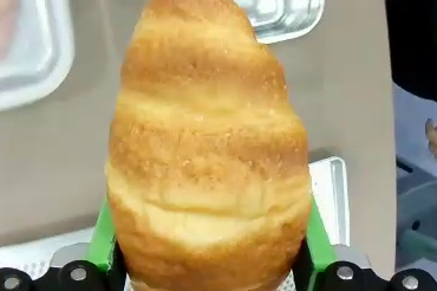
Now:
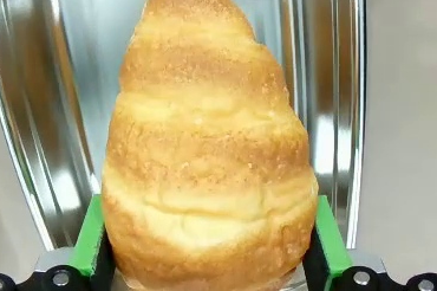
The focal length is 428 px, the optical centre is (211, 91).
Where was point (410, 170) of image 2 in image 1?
out of view
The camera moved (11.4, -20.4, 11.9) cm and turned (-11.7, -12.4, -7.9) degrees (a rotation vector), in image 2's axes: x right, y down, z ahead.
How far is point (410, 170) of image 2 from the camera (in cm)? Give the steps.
Match in image 1: out of view, so can't triangulate
Depth by eye ~ 22.8 cm
